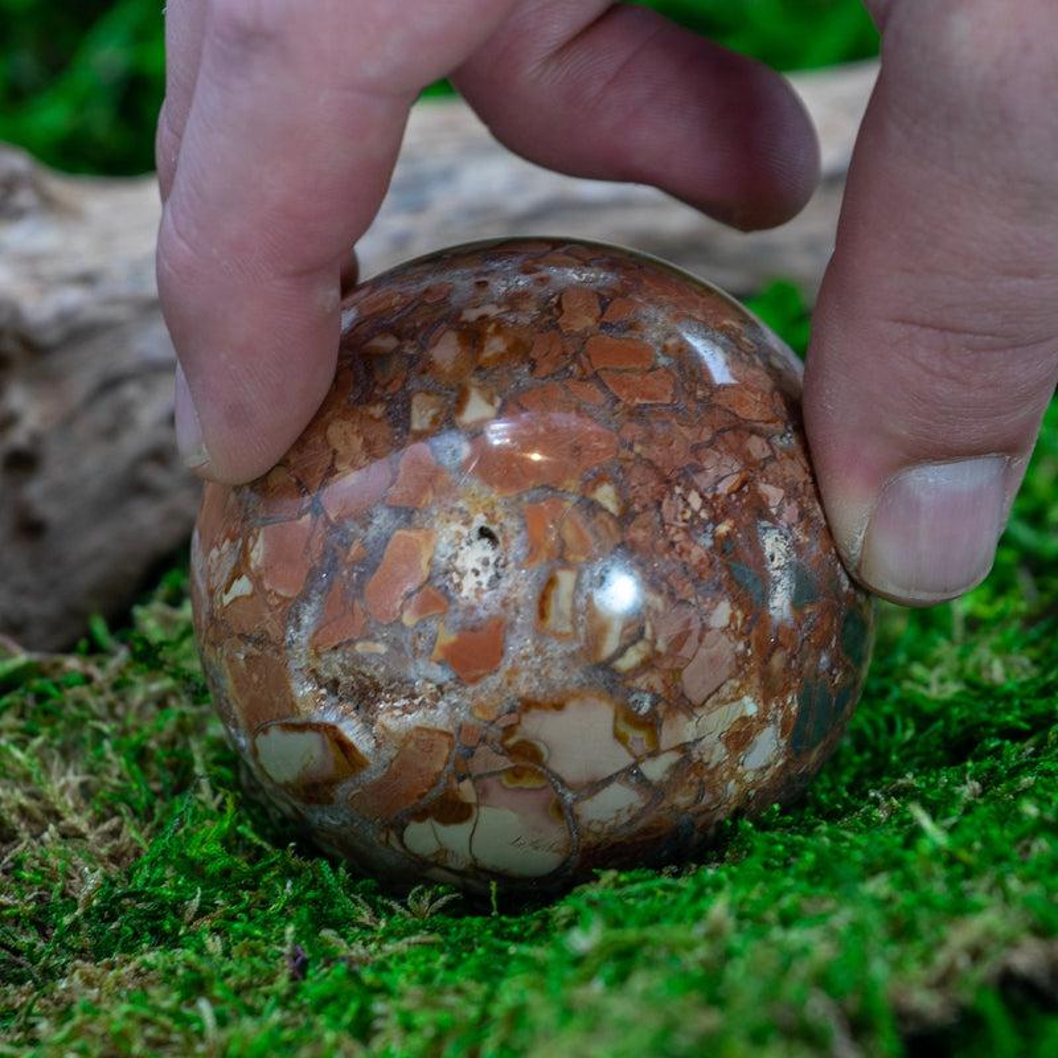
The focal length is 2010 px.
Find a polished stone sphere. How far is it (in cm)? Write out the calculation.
Pixel: (530, 578)
Opposite edges: (292, 816), (774, 340)
Apparent size = √((774 - 292)² + (816 - 340)²) = 677 px
Actual size ≈ 6.4 cm
Depth = focal length · actual size / apparent size = 2010 · 6.4 / 677 = 19.0 cm
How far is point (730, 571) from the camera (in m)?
0.19
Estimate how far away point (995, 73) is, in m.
0.17
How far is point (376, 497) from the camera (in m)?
0.19
